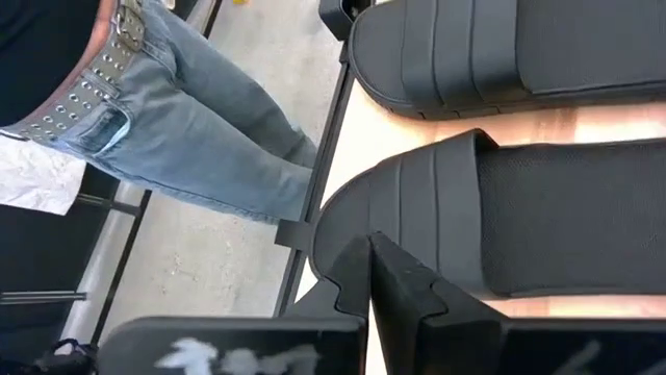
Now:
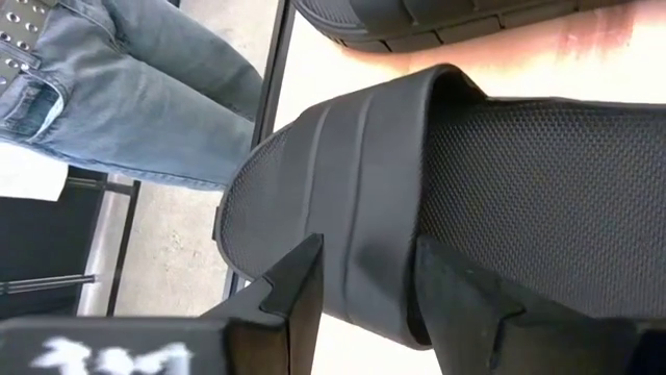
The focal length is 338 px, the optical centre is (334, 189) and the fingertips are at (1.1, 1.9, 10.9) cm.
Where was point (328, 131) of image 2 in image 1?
[406, 175]
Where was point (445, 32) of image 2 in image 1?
[463, 112]
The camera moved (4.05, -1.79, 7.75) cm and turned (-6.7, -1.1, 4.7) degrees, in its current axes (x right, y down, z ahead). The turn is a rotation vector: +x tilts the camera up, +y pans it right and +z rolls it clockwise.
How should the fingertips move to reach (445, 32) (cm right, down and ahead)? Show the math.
Match in image 1: (463, 112)
Lens distortion: small
Corrected for the turn = (463, 112) rotated by (6.7, 1.1, -4.7) degrees = (467, 57)
Shift in y = 57 - 32 = 25 px
Pixels from centre = 57 - 189 = -132 px
Depth = (focal length × move down - pixels from centre × move ahead) / shift = (338 × (-1.79) - (-132) × 7.75) / 25 = (-605.02 - (-1023)) / 25 = 417.98 / 25 = 16.7 cm
Right of the camera = (x - centre x) × depth / focal length = (445 - 334) × 16.7 / 338 = 5.5 cm
Down from the camera = (y - centre y) × depth / focal length = (32 - 189) × 16.7 / 338 = -7.8 cm
From the fingertips = (right, down, depth) - fingertips = (5.5, -7.8, 16.7) - (1.1, 1.9, 10.9) = (4.4, -9.7, 5.8) cm
Would closing now pinch that exact spot? no
